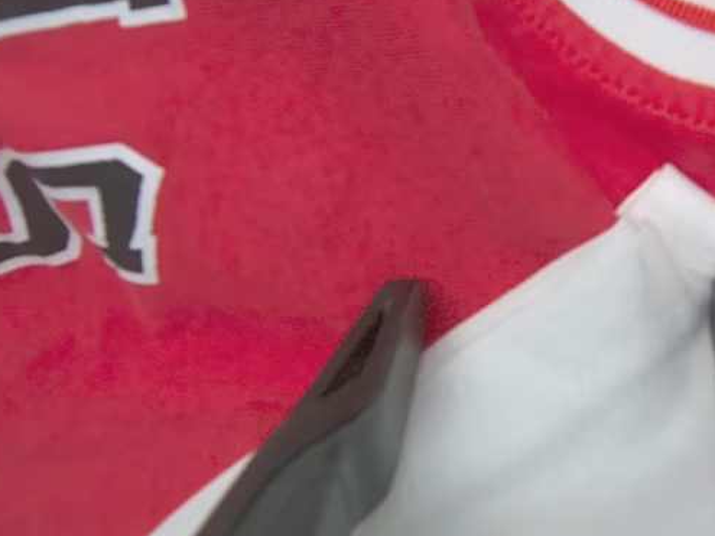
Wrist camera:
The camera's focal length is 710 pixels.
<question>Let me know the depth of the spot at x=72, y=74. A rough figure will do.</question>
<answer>About 11 cm.</answer>
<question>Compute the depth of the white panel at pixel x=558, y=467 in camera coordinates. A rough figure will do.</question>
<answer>About 9 cm.</answer>
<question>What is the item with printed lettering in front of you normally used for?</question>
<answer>It looks like a piece of clothing, which is normally worn on the body.</answer>
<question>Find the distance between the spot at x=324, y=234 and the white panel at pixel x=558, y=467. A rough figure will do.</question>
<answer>About 4 cm.</answer>
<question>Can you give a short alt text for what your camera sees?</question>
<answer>A dark gripper finger reaches over red and white fabric with bold outlined lettering.</answer>
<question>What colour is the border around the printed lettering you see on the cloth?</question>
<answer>White</answer>
